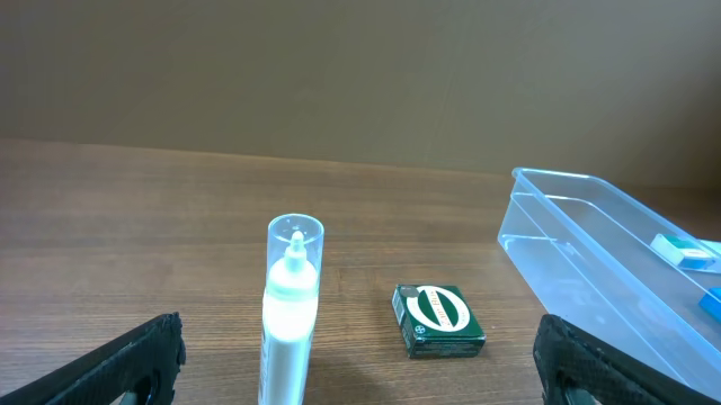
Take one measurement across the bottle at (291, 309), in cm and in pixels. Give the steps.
Physical size ≈ 2.8 cm
Edges: (263, 308), (317, 311)
Size in pixels = √((317 - 263)² + (311 - 308)²) = 54 px
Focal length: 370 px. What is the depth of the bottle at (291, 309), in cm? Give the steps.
Depth = focal length · physical size / size in pixels = 370 · 2.8 / 54 = 19.2 cm
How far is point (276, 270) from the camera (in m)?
0.18
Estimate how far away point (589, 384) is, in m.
0.07
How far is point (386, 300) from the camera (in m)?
0.36
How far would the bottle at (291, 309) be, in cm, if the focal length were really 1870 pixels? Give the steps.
Depth = focal length · physical size / size in pixels = 1870 · 2.8 / 54 = 97.0 cm
